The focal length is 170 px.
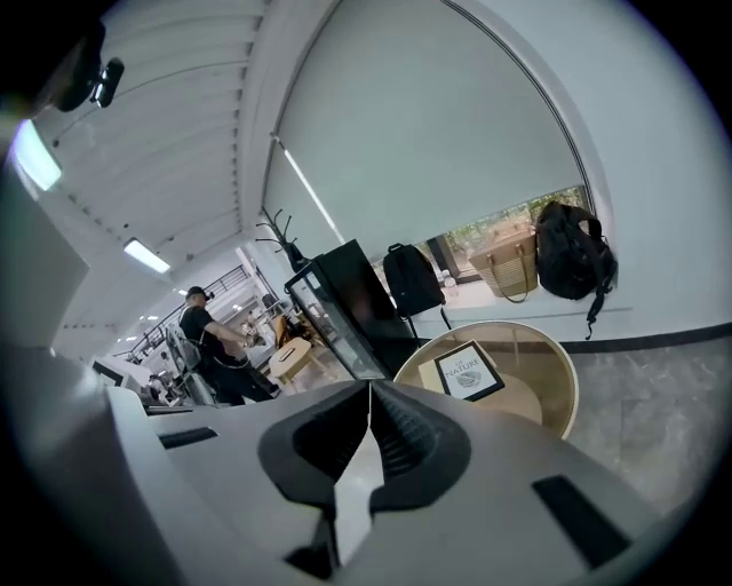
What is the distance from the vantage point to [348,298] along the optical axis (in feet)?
3.735

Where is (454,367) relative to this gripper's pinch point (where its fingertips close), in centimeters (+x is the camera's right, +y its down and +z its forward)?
(28.1, 18.0, 38.9)

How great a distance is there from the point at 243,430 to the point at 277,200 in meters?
2.866

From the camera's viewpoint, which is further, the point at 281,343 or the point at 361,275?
the point at 281,343

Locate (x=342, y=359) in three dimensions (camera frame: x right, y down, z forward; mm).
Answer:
(-222, 550, 1406)

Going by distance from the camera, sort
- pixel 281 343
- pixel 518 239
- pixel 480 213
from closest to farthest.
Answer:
pixel 518 239, pixel 480 213, pixel 281 343

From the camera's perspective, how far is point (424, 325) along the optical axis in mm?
1284

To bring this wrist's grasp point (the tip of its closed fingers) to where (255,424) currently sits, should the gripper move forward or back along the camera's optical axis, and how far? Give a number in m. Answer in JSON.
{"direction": "back", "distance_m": 0.060}

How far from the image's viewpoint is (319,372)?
2144 mm

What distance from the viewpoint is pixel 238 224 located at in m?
3.226

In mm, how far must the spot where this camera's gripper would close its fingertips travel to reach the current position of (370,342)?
1125

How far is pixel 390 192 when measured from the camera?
3.497 ft

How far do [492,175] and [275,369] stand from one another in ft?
7.895

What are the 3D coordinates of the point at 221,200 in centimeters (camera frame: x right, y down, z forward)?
(-252.5, -161.6, 220.7)

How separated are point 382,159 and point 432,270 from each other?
0.818 metres

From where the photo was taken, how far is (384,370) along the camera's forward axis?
1.250 meters

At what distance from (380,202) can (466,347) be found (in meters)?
1.088

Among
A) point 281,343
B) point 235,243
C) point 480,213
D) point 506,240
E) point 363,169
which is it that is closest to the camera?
point 506,240

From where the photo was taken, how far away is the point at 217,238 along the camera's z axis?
306.0 centimetres

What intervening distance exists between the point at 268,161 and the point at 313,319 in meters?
2.167

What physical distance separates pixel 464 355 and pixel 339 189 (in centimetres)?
149.3

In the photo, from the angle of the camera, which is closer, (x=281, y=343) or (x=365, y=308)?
(x=365, y=308)

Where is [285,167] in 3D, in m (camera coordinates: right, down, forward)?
(-0.966, -1.477, 1.621)

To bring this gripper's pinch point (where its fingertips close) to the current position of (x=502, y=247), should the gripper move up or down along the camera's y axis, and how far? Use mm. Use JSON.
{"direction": "up", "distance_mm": 278}

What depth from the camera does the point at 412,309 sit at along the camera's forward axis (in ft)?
3.942

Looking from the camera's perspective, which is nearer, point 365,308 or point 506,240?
point 506,240

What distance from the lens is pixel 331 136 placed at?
1.054m
